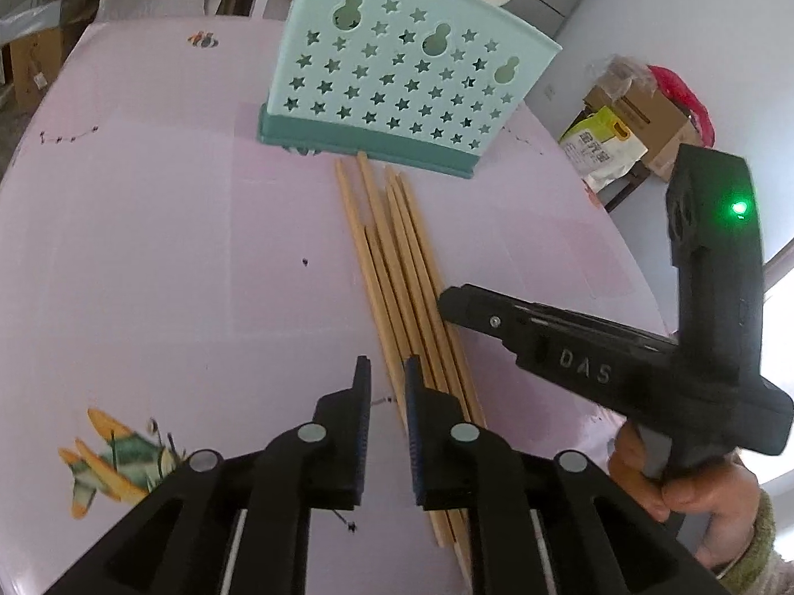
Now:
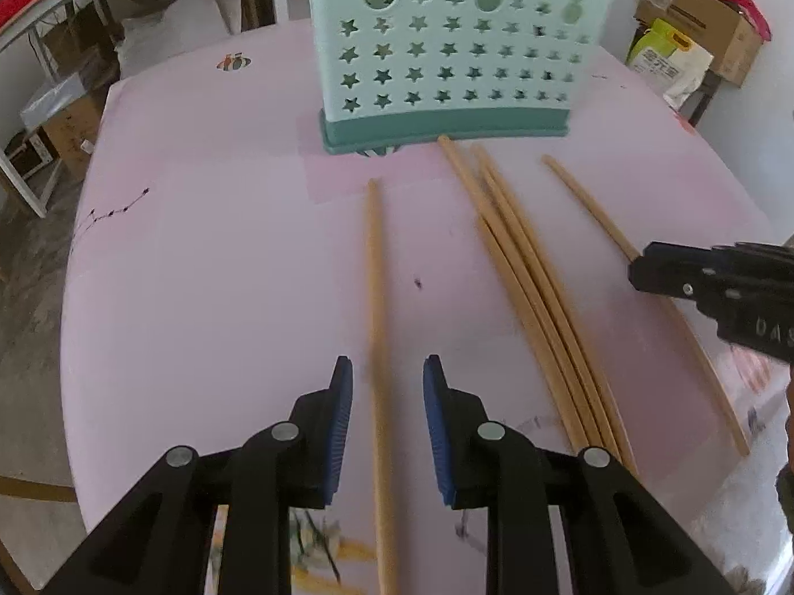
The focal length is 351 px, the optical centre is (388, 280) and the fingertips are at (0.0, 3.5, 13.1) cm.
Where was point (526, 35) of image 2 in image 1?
[457, 83]
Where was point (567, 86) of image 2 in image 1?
[482, 136]
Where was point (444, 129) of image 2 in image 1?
[363, 146]
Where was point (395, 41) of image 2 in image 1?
[345, 60]
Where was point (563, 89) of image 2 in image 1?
[478, 137]
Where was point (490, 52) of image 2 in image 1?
[421, 90]
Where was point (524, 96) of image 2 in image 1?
[441, 135]
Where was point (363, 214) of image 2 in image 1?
[273, 202]
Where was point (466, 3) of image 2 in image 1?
[414, 44]
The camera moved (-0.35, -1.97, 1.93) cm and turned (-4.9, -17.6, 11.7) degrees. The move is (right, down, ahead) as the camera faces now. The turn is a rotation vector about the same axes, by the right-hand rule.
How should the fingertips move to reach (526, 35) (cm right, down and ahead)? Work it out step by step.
Same point in image 1: (457, 83)
Lens distortion: too large to triangulate
Depth by eye ≈ 15.5 cm
Right of the camera ≈ 7.9 cm
Down from the camera ≈ -14.2 cm
Offset = (right, down, depth) - fingertips = (7.9, -14.2, 15.5) - (0.0, 3.5, 13.1) = (7.9, -17.7, 2.4) cm
Would the fingertips close on that exact spot? no
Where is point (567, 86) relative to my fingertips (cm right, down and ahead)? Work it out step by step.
Same point in image 1: (482, 136)
Lens distortion: too large to triangulate
Depth by eye ≈ 19.3 cm
Right of the camera ≈ 12.3 cm
Down from the camera ≈ -13.4 cm
Offset = (right, down, depth) - fingertips = (12.3, -13.4, 19.3) - (0.0, 3.5, 13.1) = (12.3, -16.9, 6.2) cm
Would the fingertips close on that exact spot? no
